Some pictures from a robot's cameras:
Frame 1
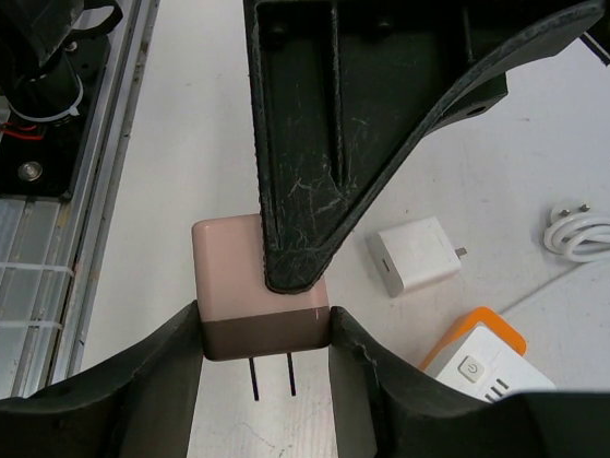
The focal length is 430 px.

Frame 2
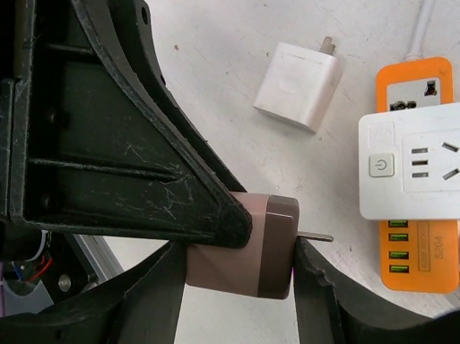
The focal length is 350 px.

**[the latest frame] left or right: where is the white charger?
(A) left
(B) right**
B

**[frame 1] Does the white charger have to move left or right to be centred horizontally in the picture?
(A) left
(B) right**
A

